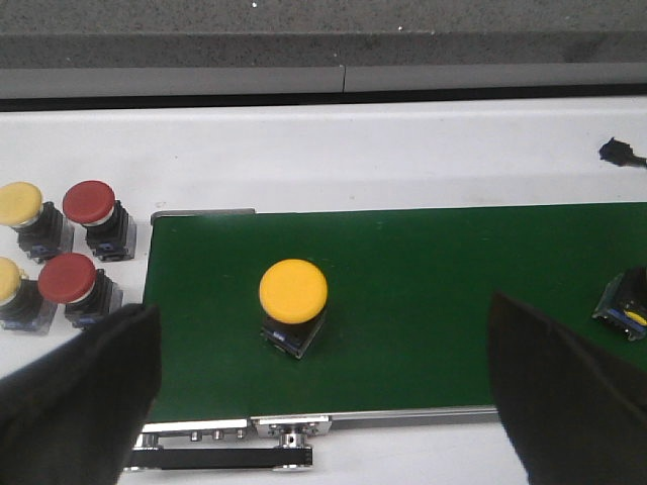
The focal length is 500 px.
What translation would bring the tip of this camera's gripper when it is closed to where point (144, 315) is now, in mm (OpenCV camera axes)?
(-37, -14, -13)

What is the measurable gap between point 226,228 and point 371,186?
0.164 m

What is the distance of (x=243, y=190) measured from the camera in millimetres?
475

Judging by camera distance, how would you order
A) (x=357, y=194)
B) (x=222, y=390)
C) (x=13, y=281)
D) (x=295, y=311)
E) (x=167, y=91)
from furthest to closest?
(x=167, y=91), (x=357, y=194), (x=13, y=281), (x=222, y=390), (x=295, y=311)

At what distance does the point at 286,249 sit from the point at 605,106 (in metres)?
0.395

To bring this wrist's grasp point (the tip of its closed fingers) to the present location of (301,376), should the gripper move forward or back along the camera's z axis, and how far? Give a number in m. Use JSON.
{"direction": "forward", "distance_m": 0.211}

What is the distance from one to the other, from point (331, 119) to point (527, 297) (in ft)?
0.876

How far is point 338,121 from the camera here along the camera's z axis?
0.520 m

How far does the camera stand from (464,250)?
0.375 metres

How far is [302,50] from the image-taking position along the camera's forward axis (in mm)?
460

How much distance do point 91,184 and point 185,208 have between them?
3.71 inches

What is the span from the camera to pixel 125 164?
48.5cm

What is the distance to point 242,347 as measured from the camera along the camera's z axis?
13.22 inches

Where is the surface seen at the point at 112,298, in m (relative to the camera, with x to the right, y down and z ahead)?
(-0.168, 0.061, 0.398)

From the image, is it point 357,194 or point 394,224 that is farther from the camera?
point 357,194

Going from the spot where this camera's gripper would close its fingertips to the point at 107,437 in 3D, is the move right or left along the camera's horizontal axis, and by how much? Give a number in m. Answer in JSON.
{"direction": "left", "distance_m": 0.038}

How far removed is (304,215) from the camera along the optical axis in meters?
0.385

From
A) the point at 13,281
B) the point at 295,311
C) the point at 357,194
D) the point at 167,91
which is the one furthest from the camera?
the point at 167,91

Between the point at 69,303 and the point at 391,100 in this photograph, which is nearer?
the point at 69,303

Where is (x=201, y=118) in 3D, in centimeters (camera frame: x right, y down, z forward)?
(-12.6, -10.7, 51.6)

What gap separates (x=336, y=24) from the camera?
451mm

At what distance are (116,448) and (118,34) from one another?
1.389ft

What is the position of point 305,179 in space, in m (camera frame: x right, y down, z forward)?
(-0.018, -0.042, 0.484)

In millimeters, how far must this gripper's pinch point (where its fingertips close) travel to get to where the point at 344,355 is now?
226

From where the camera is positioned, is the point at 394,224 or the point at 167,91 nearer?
the point at 394,224

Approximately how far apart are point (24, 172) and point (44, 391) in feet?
1.561

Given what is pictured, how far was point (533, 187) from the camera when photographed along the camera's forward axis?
0.488 metres
